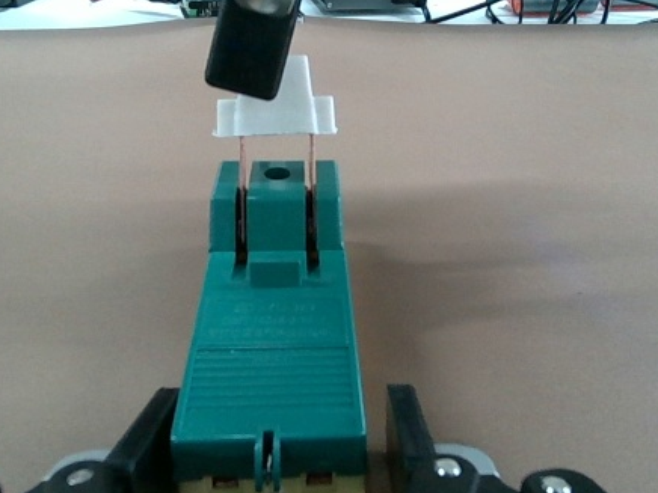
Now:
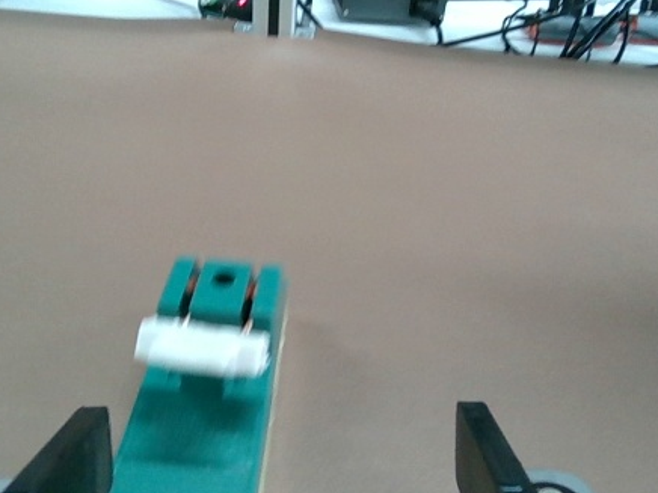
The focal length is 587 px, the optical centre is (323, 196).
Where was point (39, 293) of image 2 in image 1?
[63, 246]
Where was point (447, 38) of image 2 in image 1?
[434, 15]
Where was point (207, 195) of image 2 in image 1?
[226, 151]
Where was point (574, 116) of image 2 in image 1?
[578, 63]
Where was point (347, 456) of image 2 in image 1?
[438, 353]
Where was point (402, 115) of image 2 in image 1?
[408, 75]
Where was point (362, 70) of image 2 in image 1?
[358, 46]
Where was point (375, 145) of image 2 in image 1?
[388, 100]
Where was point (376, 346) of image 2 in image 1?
[439, 256]
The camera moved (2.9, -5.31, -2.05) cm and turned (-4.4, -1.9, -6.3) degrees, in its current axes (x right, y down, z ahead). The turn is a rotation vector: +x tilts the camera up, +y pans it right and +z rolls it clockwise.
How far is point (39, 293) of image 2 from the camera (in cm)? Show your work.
In image 1: (63, 246)
Lens distortion: small
Corrected for the turn = (63, 246) rotated by (4.4, 1.9, 6.3) degrees = (85, 173)
Disparity in y = 173 - 293 = -120 px
Pixels from centre = 173 - 196 = -23 px
Depth = (focal length * move down - pixels from centre * move ahead) / disparity = (587 * (-5.31) - (-23) * (-2.05)) / (-120) = (-3116.97 - 47.15) / (-120) = -3164.12 / (-120) = 26.4 cm
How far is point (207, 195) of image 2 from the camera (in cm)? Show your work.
In image 1: (226, 151)
Lens distortion: small
Corrected for the turn = (226, 151) rotated by (4.4, 1.9, 6.3) degrees = (253, 96)
Disparity in y = 96 - 195 = -99 px
Pixels from centre = 96 - 196 = -100 px
Depth = (focal length * move down - pixels from centre * move ahead) / disparity = (587 * (-5.31) - (-100) * (-2.05)) / (-99) = (-3116.97 - 205) / (-99) = -3321.97 / (-99) = 33.6 cm
